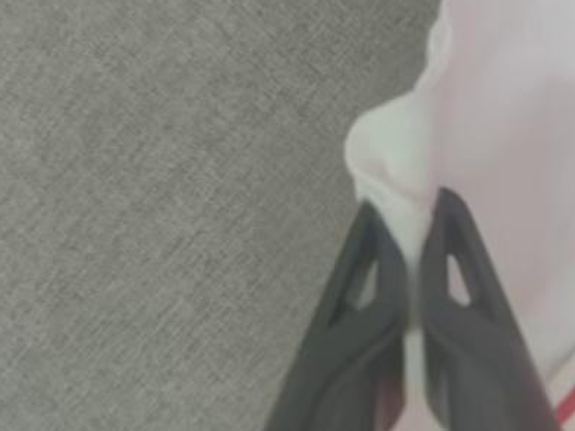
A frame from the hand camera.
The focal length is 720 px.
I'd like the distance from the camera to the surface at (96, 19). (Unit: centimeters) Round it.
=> 20 cm
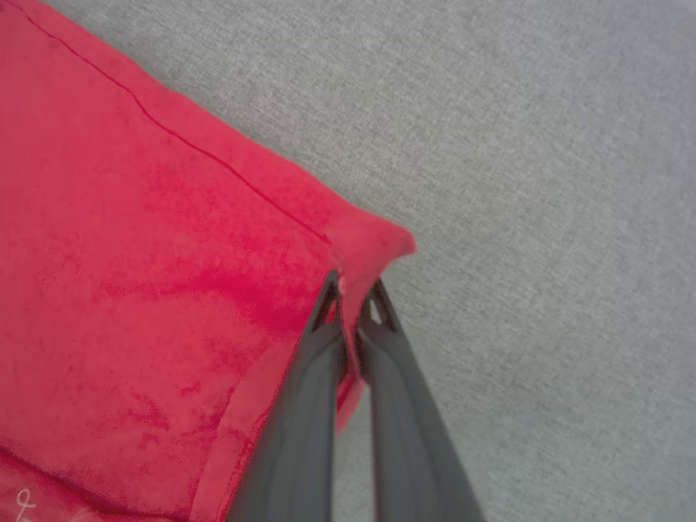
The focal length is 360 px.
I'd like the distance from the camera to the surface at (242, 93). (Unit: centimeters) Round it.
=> 15 cm
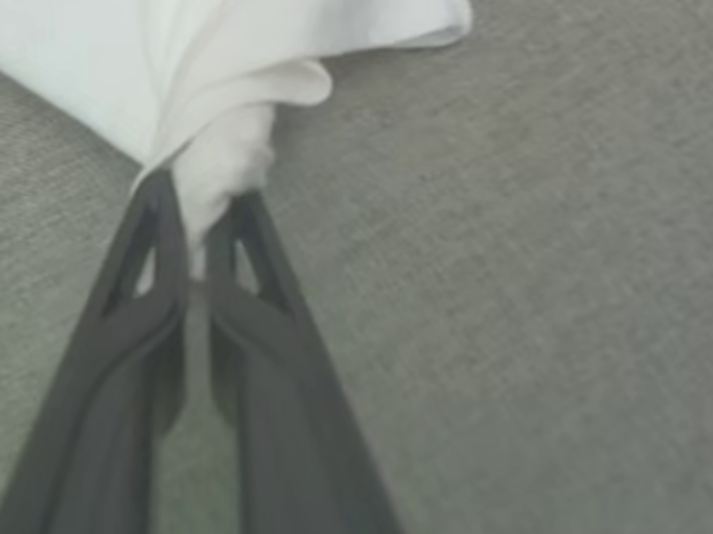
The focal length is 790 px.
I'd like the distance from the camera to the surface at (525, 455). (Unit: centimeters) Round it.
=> 14 cm
